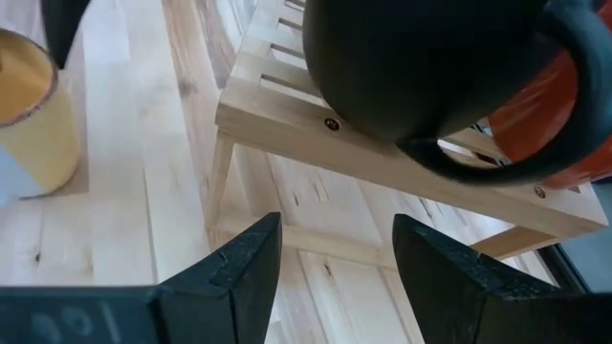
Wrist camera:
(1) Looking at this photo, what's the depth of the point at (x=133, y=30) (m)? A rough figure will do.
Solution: Approximately 0.39 m
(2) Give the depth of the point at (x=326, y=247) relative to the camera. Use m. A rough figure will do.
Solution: Approximately 0.32 m
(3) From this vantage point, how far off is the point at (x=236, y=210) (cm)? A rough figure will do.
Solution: Approximately 31 cm
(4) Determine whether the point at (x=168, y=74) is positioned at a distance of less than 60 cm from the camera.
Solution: Yes
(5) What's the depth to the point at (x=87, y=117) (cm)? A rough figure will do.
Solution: Approximately 31 cm
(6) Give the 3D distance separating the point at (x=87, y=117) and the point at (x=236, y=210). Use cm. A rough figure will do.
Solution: Approximately 18 cm
